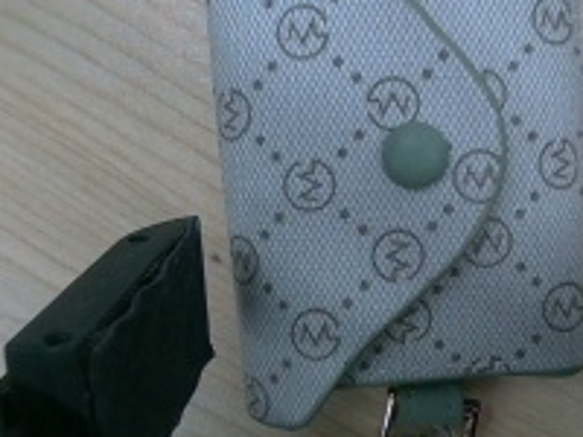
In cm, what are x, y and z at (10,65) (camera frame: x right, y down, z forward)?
(-5.5, -3.1, 13.5)

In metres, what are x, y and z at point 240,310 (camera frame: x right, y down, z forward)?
(-0.008, 0.016, 0.112)

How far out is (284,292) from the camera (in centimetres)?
10.7

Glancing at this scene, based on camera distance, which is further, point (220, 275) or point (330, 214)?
point (220, 275)

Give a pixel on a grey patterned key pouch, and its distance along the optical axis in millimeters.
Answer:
[400,126], 100 millimeters

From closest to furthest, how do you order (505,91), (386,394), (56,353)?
(56,353) < (505,91) < (386,394)

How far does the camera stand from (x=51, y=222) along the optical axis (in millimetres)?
137

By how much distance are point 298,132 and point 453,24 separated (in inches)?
1.22

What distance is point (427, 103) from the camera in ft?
0.325

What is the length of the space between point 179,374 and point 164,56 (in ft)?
0.224

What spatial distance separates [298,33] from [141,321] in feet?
0.170

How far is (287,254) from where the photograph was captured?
0.348ft

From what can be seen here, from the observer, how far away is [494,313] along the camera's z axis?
0.343 ft

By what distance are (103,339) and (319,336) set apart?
44 millimetres

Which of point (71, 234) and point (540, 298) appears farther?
point (71, 234)

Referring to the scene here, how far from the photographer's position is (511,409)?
12.6 centimetres

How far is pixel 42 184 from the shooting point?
13.6 centimetres

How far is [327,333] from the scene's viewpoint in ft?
0.345
